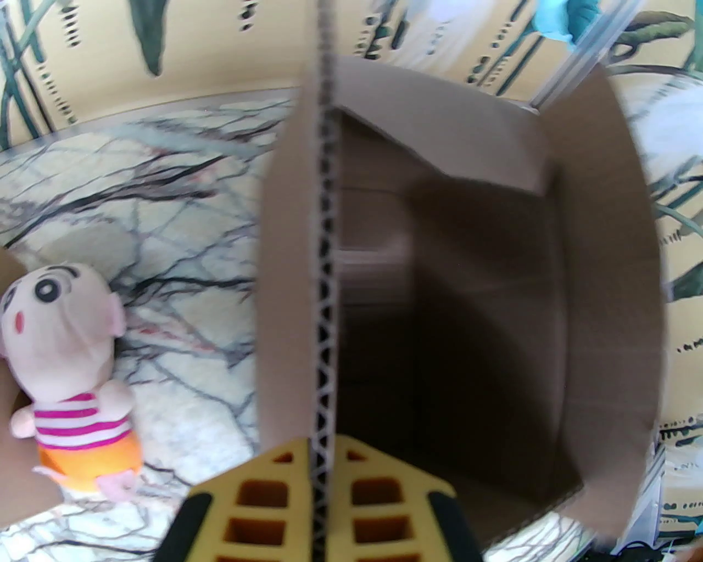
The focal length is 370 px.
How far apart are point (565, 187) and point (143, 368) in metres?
0.322

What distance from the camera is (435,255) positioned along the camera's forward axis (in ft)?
0.886

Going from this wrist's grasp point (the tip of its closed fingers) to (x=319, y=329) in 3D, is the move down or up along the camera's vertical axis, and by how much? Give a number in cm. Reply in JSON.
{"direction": "up", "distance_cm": 3.6}

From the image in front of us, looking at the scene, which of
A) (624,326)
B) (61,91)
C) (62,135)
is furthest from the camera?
(62,135)

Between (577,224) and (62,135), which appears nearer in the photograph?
(577,224)

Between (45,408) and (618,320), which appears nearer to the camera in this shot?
(618,320)

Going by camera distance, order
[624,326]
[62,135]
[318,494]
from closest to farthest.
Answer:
[318,494] < [624,326] < [62,135]

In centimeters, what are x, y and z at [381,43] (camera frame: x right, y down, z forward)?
(8.0, -28.9, 39.5)

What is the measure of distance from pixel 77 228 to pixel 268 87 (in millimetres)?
278

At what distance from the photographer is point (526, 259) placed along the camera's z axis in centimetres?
18.3

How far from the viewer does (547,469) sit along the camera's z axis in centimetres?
14.6

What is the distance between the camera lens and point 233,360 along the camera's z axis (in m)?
0.291

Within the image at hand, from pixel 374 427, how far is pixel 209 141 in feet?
1.061

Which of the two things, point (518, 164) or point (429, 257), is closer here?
point (518, 164)

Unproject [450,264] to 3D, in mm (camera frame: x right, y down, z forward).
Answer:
(95, -4, 253)

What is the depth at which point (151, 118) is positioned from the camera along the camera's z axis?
0.361 meters

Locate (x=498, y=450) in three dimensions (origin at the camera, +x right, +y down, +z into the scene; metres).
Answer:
(0.113, 0.113, 0.187)

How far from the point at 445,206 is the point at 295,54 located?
276mm

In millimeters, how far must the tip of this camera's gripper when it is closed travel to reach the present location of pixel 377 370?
206

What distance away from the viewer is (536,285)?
0.176 m

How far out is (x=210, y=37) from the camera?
0.322 m

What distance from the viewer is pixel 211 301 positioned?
30.5 centimetres

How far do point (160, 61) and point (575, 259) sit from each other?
42.0 centimetres

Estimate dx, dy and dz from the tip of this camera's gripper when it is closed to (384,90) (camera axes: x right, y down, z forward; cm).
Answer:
(3.1, -11.6, 3.8)

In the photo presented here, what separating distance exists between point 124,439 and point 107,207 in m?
0.222

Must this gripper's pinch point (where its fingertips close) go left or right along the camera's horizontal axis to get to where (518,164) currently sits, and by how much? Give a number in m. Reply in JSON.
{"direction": "right", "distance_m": 0.093}

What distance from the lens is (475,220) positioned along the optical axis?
0.226 metres
